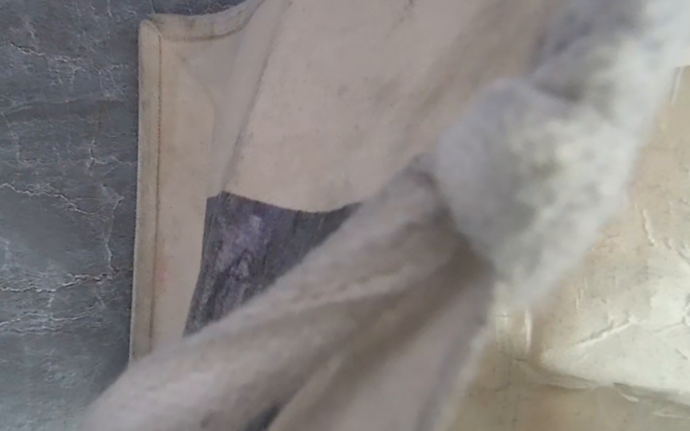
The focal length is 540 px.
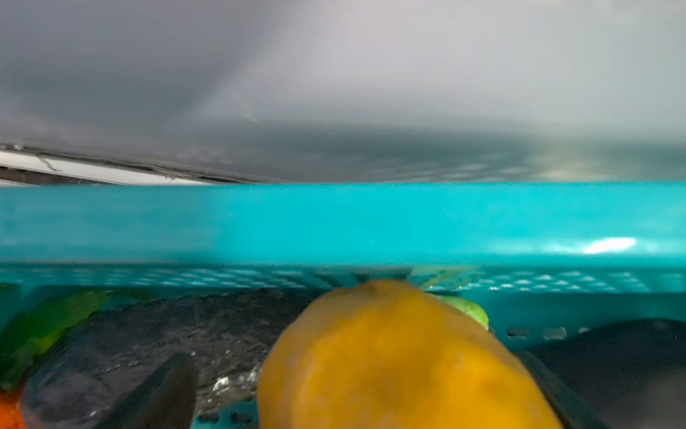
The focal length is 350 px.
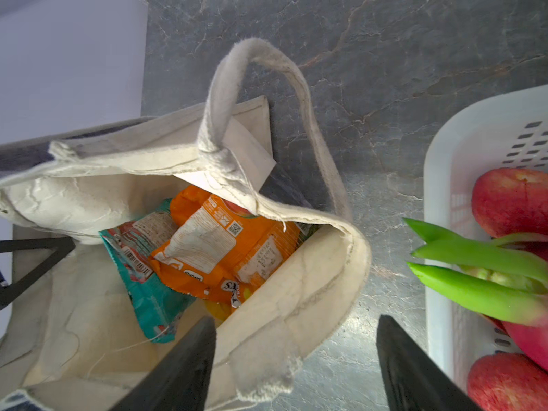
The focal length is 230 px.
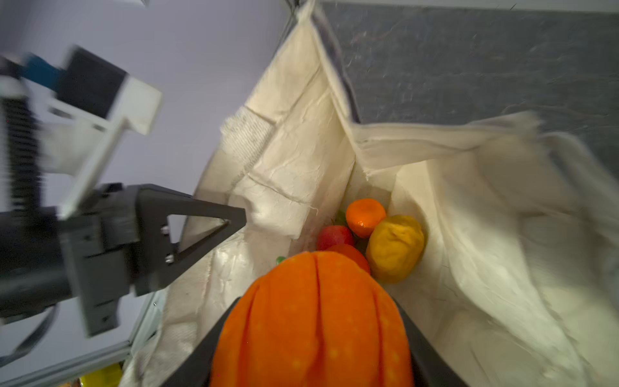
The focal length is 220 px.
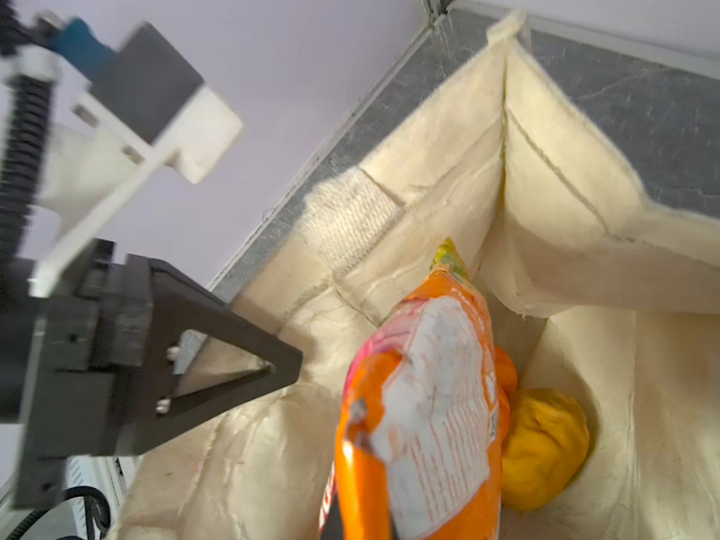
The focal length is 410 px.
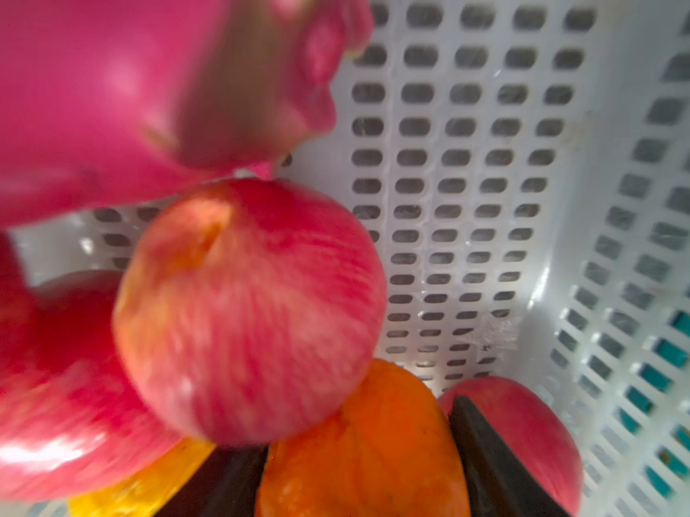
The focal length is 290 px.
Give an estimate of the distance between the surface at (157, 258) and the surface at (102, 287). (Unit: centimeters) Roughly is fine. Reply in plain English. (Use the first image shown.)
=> The actual distance between the surface at (157, 258) and the surface at (102, 287) is close to 4 centimetres.
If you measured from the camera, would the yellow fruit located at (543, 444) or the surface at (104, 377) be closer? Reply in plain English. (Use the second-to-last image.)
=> Comparing the yellow fruit located at (543, 444) and the surface at (104, 377), the smaller distance from the camera belongs to the surface at (104, 377).
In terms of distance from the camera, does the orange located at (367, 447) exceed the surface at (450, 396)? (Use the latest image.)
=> No
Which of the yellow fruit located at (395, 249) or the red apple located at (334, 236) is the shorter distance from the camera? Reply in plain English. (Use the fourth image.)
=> Of the yellow fruit located at (395, 249) and the red apple located at (334, 236), the one in front from the camera's view is the yellow fruit.
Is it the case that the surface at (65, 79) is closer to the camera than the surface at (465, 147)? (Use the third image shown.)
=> No
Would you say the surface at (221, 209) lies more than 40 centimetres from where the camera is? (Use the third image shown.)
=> No
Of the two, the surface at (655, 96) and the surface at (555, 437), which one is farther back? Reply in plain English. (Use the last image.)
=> Given the surface at (655, 96) and the surface at (555, 437), the farther one from the lens is the surface at (555, 437).
